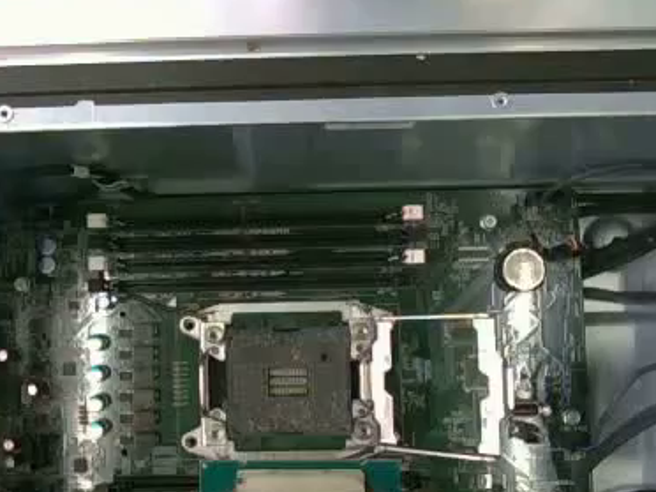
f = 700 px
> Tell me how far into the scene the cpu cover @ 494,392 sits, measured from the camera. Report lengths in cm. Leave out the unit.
34.1
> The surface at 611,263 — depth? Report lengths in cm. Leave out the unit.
36.3
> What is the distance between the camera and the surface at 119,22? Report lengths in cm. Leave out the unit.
37.2
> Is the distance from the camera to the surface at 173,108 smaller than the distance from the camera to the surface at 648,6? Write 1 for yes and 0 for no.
1
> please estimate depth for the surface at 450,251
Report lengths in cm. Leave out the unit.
34.7
